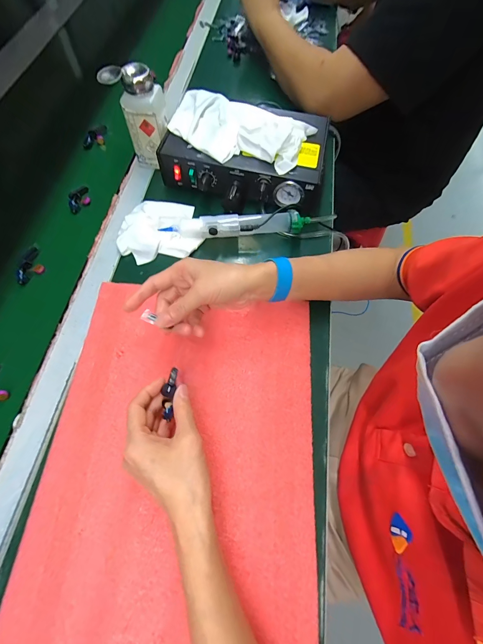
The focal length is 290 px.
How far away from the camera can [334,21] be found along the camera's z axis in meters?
0.649

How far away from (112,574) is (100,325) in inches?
9.67

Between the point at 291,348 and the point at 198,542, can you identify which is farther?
the point at 291,348

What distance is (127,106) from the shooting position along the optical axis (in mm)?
392

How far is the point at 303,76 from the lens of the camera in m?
0.514

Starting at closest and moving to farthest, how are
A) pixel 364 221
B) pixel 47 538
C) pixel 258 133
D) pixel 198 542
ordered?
pixel 198 542 → pixel 47 538 → pixel 258 133 → pixel 364 221

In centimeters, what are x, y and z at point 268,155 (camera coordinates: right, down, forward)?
(3.7, -23.0, 40.5)

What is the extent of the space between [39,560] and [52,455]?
3.43 inches

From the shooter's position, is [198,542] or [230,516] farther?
[230,516]

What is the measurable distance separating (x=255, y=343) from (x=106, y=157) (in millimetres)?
445

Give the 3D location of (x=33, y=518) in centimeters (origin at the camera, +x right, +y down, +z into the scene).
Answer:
(-19.8, 18.7, 27.8)

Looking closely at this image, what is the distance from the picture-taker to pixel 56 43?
1.153 metres

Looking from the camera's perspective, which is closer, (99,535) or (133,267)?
(99,535)

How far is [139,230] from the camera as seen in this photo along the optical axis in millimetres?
397

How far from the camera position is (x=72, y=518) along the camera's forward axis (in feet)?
0.900

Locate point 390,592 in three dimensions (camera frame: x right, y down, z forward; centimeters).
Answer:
(12.1, 22.0, 23.8)

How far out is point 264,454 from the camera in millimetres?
304

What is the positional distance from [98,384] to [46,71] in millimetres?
1513

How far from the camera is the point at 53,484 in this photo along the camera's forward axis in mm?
288

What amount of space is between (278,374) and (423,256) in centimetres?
20.2

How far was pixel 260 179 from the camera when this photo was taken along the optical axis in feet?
1.354

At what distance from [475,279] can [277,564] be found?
30.1cm

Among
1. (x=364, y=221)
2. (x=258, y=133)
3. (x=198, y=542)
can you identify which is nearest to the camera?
(x=198, y=542)
